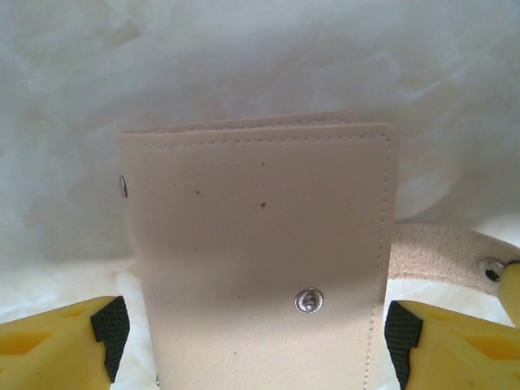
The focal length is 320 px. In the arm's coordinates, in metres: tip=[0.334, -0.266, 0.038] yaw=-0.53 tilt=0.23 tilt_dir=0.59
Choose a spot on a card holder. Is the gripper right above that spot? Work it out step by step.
Card holder: at (260, 220)
Spot straight below the gripper: (256, 312)
Offset right in the picture ≈ 0.001 m
Offset up in the picture ≈ 0.030 m
Picture right, in the arm's axes = (cos(yaw), sin(yaw)) = (cos(-0.53), sin(-0.53)) = (0.863, -0.506)
Picture up, in the arm's axes = (-sin(yaw), cos(yaw)) = (0.506, 0.863)
Move = offset right × picture right + offset up × picture up = 0.001 × (0.863, -0.506) + 0.030 × (0.506, 0.863) = (0.016, 0.025) m
Target = tip + move = (0.334, -0.266) + (0.016, 0.025) = (0.350, -0.241) m
Distance to move = √(0.016² + 0.025²) = 0.030 m
Lined up (within 0.02 m)? 0.030 ≥ 0.02, so no
